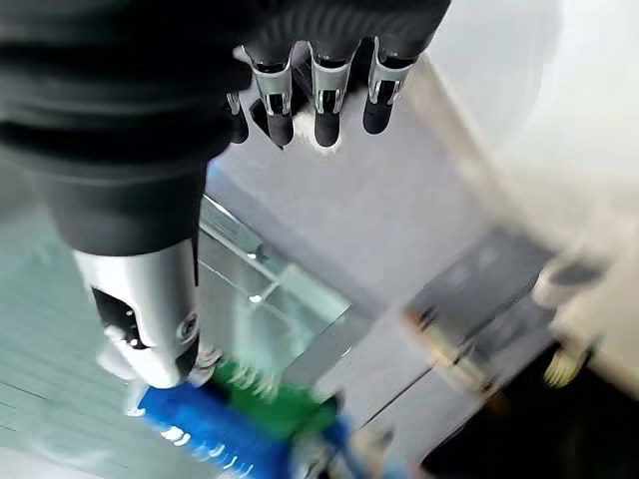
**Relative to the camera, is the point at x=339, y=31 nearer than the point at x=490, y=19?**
Yes.

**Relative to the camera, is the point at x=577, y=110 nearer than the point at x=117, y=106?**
No.

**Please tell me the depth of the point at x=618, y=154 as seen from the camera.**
Roughly 28.3 centimeters.

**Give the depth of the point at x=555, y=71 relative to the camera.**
Roughly 29.8 centimeters.

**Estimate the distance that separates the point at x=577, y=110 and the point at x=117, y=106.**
Roughly 41.0 centimeters.

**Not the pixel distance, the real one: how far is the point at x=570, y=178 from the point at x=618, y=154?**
Roughly 4.3 centimeters.

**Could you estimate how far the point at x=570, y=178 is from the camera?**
Roughly 32.1 centimeters.

